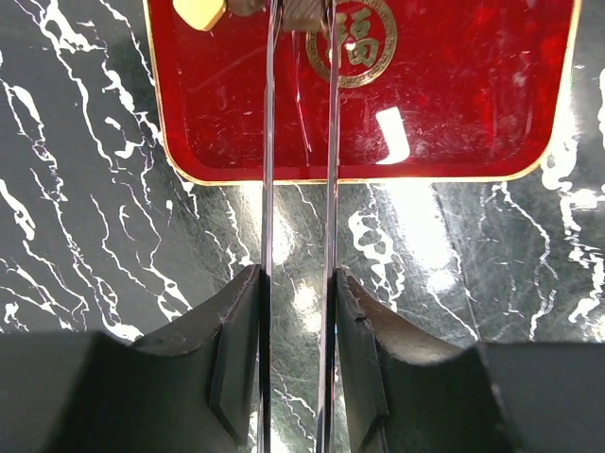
| TCP lateral offset to the glossy red tray located at (450, 82) | right: 0.091 meters |
| hand lateral shift for the gold emblem located at (366, 24) | right: 0.039 meters |
| the gold emblem located at (366, 24) distance from lens | 0.221 meters |
